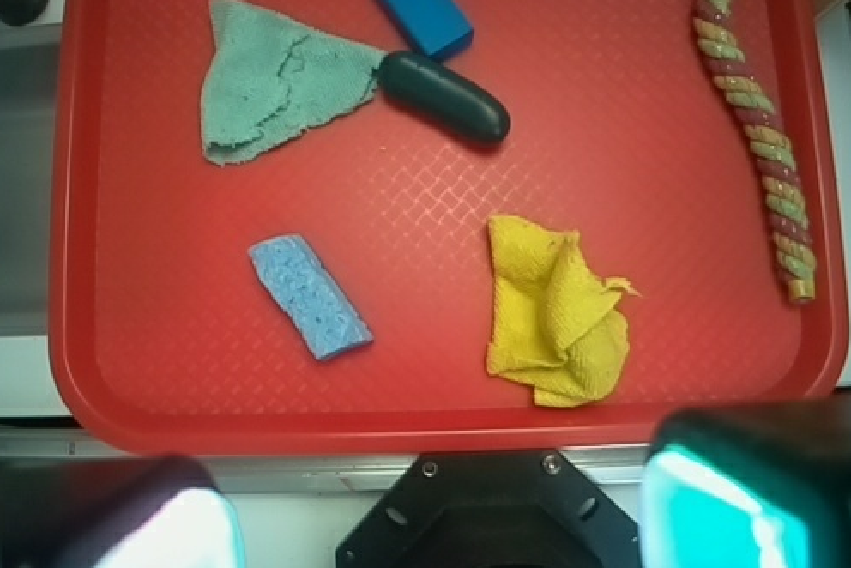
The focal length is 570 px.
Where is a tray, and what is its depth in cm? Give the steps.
Location: (129, 390)
Edges: (53, 178), (830, 160)
Size in pixels = sqrt((830 - 53)^2 + (178 - 160)^2) = 777 px
True size: about 41.5 cm
Depth = focal length * true size / size in pixels = 570 * 41.5 / 777 = 30.4 cm
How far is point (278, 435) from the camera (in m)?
0.279
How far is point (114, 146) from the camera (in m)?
0.301
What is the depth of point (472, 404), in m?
0.295
